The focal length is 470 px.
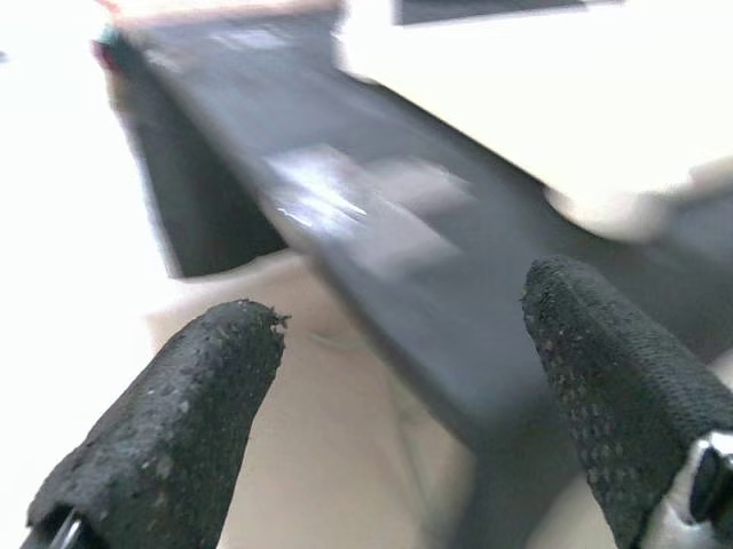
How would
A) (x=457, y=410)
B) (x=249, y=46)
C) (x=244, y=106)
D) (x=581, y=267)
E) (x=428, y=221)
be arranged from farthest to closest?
(x=249, y=46)
(x=244, y=106)
(x=428, y=221)
(x=457, y=410)
(x=581, y=267)

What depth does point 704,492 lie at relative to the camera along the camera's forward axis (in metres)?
0.057

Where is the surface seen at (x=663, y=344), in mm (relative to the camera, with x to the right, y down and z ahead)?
(44, 10, 70)

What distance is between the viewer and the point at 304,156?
0.404 m

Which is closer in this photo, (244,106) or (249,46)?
(244,106)

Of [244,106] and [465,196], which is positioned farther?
[244,106]

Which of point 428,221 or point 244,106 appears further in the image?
point 244,106

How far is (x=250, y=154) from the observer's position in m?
0.414

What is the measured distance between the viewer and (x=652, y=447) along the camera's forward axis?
0.207 ft

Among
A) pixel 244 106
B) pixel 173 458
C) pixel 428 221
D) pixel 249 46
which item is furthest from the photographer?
pixel 249 46

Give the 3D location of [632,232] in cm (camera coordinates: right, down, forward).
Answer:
(16.9, -2.9, 30.1)

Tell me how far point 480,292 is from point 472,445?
92 millimetres

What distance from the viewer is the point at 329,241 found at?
319 millimetres

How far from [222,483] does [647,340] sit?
70mm

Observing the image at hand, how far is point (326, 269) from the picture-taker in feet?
1.021

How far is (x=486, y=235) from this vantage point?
1.037ft

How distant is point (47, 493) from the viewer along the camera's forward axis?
5.6 cm

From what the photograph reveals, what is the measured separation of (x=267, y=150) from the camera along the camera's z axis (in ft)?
1.373

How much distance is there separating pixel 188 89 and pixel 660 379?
593 mm

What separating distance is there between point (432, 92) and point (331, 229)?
0.211 m

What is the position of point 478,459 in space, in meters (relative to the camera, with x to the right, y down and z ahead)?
(0.051, 0.088, 0.224)
